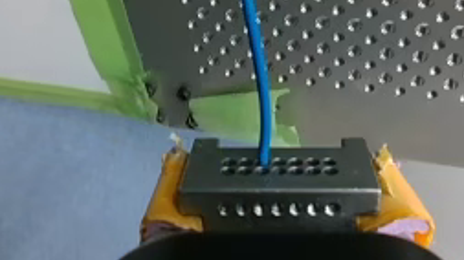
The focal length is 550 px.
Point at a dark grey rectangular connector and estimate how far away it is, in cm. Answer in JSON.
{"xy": [307, 195], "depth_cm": 11.2}
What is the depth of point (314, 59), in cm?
36.9
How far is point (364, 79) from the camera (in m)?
0.367
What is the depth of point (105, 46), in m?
0.413
